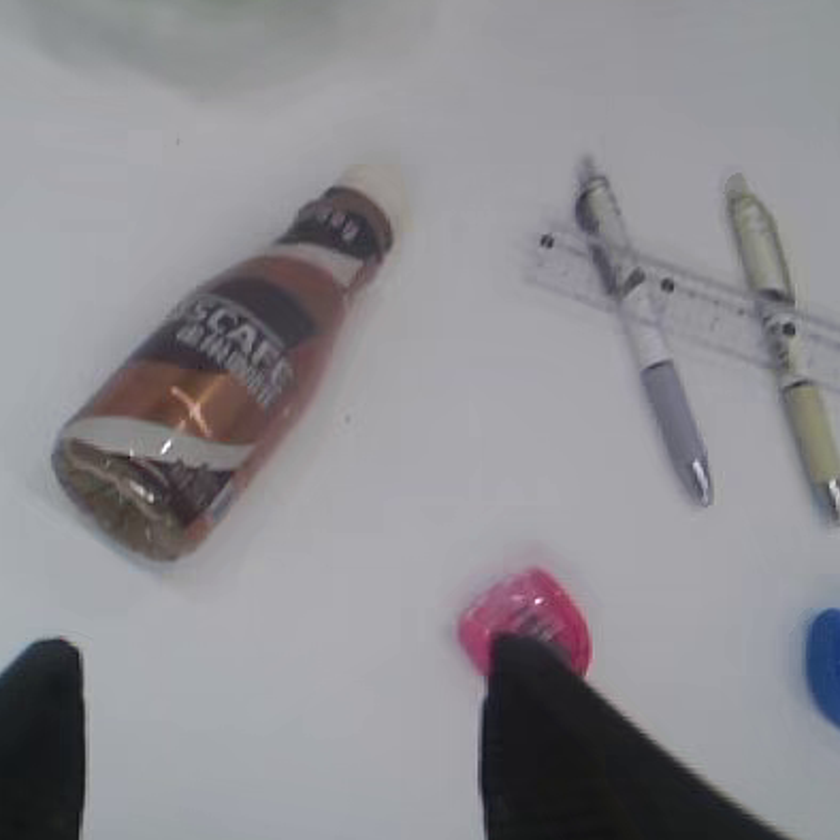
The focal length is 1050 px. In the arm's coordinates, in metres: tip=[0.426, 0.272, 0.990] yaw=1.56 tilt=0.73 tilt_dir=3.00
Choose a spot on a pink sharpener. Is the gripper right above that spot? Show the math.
Pink sharpener: pixel (527, 604)
Going straight down, the gripper lands at: (189, 781)
Error right in the picture ~ 0.112 m
Error up in the picture ~ 0.058 m
Picture right, in the arm's axes = (cos(yaw), sin(yaw)) = (cos(1.56), sin(1.56)) = (0.011, 1.000)
Picture up, in the arm's axes = (-sin(yaw), cos(yaw)) = (-1.000, 0.011)
Move = error right * picture right + error up * picture up = 0.112 * (0.011, 1.000) + 0.058 * (-1.000, 0.011) = (-0.057, 0.113) m
Goal = tip + move = (0.426, 0.272) + (-0.057, 0.113) = (0.369, 0.385) m
Distance to move = sqrt((-0.057)**2 + 0.113**2) = 0.127 m
Lined up (within 0.02 m)? 0.127 >= 0.02, so no
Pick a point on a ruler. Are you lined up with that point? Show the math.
Ruler: pixel (702, 310)
Going straight down, the gripper lands at: (189, 781)
Error right in the picture ~ 0.194 m
Error up in the picture ~ 0.178 m
Picture right, in the arm's axes = (cos(yaw), sin(yaw)) = (cos(1.56), sin(1.56)) = (0.011, 1.000)
Picture up, in the arm's axes = (-sin(yaw), cos(yaw)) = (-1.000, 0.011)
Move = error right * picture right + error up * picture up = 0.194 * (0.011, 1.000) + 0.178 * (-1.000, 0.011) = (-0.176, 0.196) m
Goal = tip + move = (0.426, 0.272) + (-0.176, 0.196) = (0.250, 0.468) m
Distance to move = sqrt((-0.176)**2 + 0.196**2) = 0.263 m
Lined up (within 0.02 m)? 0.263 >= 0.02, so no
